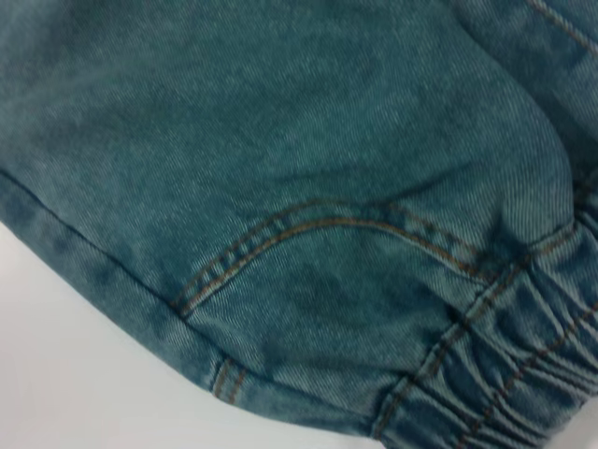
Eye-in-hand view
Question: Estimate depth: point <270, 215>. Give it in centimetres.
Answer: Close to 20.0 centimetres.

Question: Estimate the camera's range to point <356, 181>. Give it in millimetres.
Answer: Around 192 millimetres.

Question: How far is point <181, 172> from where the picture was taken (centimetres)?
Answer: About 20.6 centimetres.

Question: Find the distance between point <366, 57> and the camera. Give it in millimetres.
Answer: Maybe 195 millimetres.

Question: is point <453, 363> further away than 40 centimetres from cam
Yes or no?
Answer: no

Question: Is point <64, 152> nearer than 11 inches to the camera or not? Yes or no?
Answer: yes

